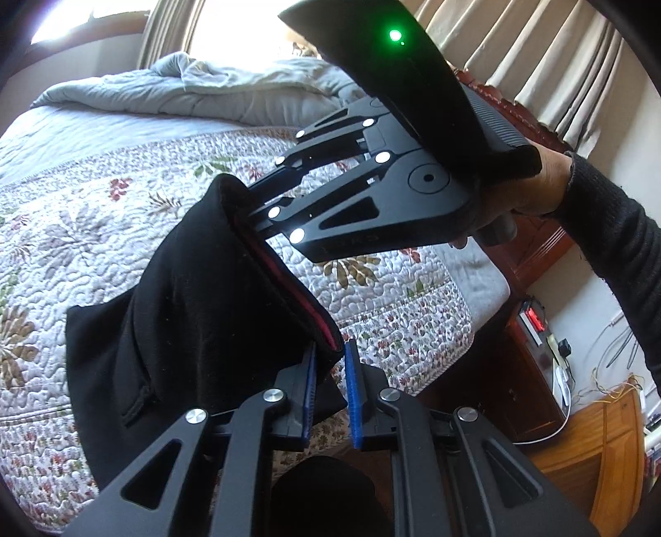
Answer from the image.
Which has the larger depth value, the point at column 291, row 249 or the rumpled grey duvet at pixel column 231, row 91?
The rumpled grey duvet at pixel column 231, row 91

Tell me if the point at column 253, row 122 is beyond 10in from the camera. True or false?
True

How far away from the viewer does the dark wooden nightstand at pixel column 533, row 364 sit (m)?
0.605m

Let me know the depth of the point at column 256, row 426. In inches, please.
2.4in

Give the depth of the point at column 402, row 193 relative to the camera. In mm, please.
98mm

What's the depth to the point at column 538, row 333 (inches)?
26.4in

